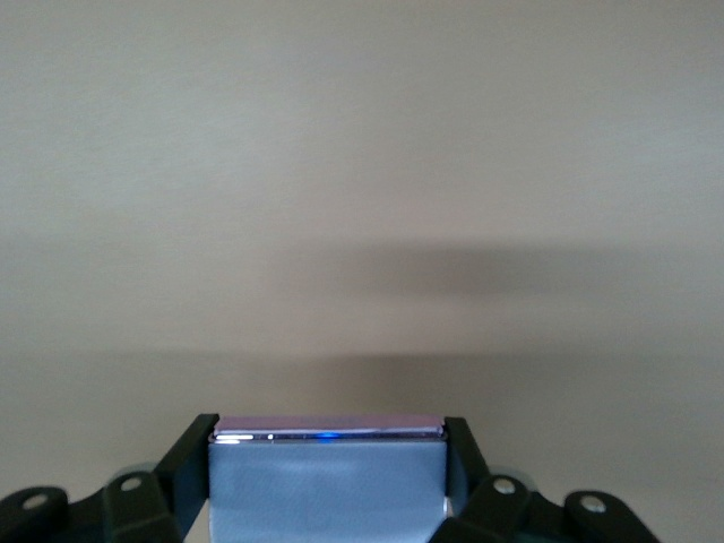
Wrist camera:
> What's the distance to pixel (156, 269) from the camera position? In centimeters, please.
25.3
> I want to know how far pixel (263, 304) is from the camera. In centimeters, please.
25.7
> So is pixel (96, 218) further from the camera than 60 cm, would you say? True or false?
False.
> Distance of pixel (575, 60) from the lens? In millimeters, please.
236
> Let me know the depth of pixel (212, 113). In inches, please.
9.4
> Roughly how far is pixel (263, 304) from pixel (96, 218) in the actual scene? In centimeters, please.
10.6
